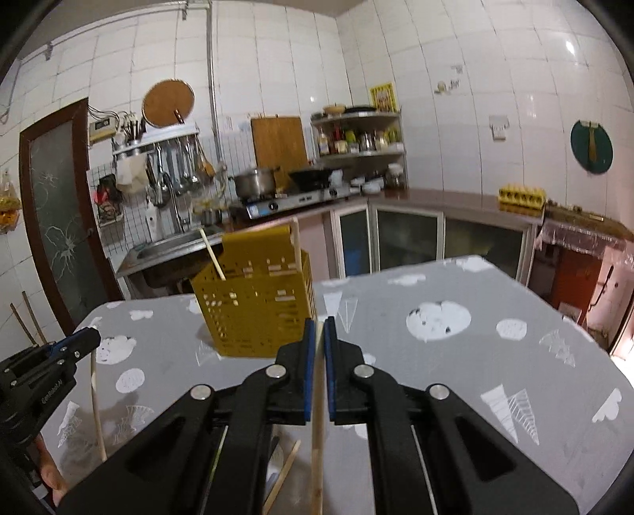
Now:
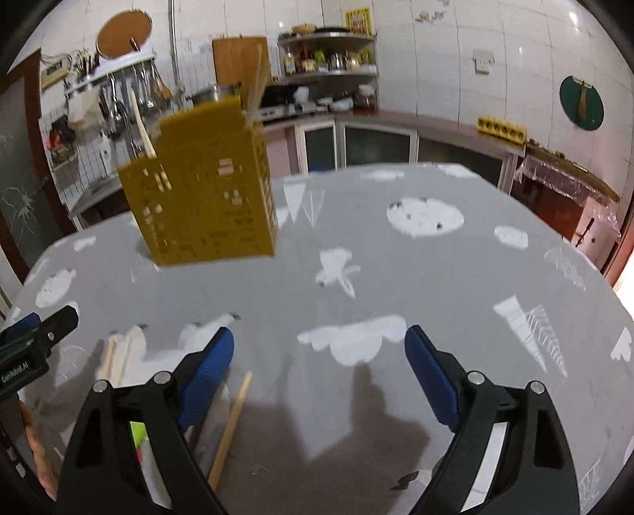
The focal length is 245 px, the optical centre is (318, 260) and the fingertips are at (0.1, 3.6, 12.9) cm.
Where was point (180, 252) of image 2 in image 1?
[241, 349]
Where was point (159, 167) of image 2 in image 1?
[229, 289]
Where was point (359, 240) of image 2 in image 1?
[383, 346]
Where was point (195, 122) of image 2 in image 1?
[253, 245]
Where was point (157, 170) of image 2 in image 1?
[227, 290]
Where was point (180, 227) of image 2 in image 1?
[243, 332]
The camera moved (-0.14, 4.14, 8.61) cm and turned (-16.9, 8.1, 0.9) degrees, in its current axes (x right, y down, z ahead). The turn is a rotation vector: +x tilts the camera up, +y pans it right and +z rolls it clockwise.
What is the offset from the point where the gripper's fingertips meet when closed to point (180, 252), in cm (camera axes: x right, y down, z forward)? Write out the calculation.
In image 1: (241, 349)
Lens distortion: too large to triangulate
Depth ≈ 24.4 cm
Right of the camera ≈ -15.4 cm
Down from the camera ≈ -0.8 cm
Offset = (right, down, depth) − fingertips = (-15.4, -0.8, 24.4) − (0.1, 3.6, 12.9) = (-15.5, -4.4, 11.5) cm
Would the fingertips close on that exact spot? no
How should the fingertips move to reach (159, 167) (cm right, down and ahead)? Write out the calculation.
In image 1: (229, 289)
Lens distortion: too large to triangulate
Depth ≈ 18.2 cm
Right of the camera ≈ -14.8 cm
Down from the camera ≈ -8.7 cm
Offset = (right, down, depth) − fingertips = (-14.8, -8.7, 18.2) − (0.1, 3.6, 12.9) = (-14.9, -12.3, 5.3) cm
Would the fingertips close on that exact spot? no
